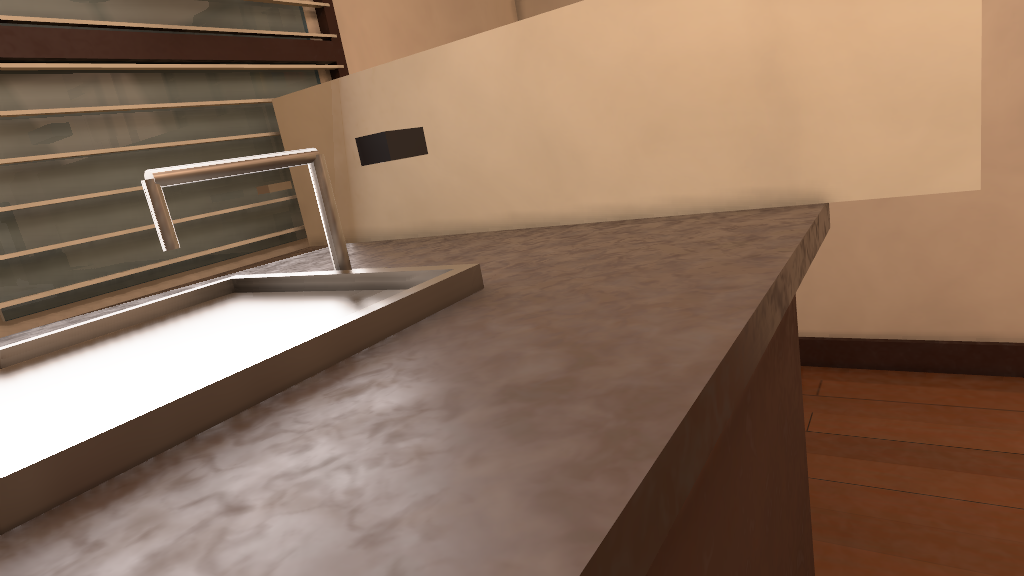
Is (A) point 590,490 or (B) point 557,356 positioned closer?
(A) point 590,490

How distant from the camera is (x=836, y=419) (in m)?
2.081

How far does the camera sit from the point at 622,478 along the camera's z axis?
1.071ft

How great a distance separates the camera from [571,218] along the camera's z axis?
124.4 centimetres

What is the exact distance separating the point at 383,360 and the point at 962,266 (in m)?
2.342

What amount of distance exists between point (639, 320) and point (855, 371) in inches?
87.71

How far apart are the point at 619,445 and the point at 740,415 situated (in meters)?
0.396

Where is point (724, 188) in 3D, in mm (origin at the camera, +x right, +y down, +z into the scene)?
(375, -176, 1063)

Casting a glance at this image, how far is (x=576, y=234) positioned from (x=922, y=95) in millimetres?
565

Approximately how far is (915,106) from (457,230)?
90.5 cm

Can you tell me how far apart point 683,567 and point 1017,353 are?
2.281 m

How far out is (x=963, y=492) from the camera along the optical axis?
161.9cm

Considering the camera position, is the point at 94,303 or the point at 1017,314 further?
the point at 1017,314

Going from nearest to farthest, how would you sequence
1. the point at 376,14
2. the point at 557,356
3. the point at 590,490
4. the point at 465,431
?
the point at 590,490, the point at 465,431, the point at 557,356, the point at 376,14

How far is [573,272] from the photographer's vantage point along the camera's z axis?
822 mm

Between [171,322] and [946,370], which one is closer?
[171,322]

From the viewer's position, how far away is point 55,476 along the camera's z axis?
16.29 inches

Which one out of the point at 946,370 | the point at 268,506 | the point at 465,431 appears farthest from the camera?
the point at 946,370

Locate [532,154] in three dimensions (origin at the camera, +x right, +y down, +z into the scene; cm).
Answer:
(4.3, -27.7, 124.9)

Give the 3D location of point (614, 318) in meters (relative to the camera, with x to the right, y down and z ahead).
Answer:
(0.102, 0.030, 0.597)

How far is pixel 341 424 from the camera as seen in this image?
1.521 feet

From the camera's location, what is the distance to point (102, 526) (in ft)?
1.235

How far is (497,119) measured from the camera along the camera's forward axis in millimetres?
1269
